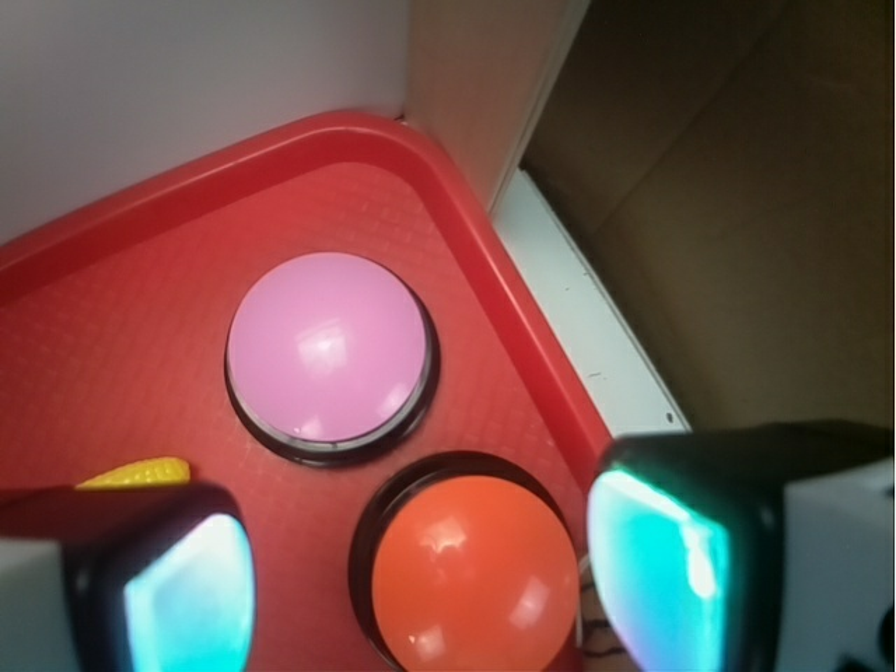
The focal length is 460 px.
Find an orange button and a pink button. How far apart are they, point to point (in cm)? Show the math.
Orange button: pixel (472, 574), depth ≈ 14.7 cm
Pink button: pixel (326, 350), depth ≈ 16.1 cm
Gap in the image plane ≈ 8.7 cm
Depth gap = 16.1 - 14.7 = 1.4 cm
Distance = sqrt(gap in the image plane^2 + depth gap^2) = sqrt(8.7^2 + 1.4^2) = 8.8 cm
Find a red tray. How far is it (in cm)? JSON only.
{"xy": [126, 226], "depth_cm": 19.7}
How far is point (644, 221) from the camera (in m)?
0.215
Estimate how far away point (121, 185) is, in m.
0.195
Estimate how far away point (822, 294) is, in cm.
16.1
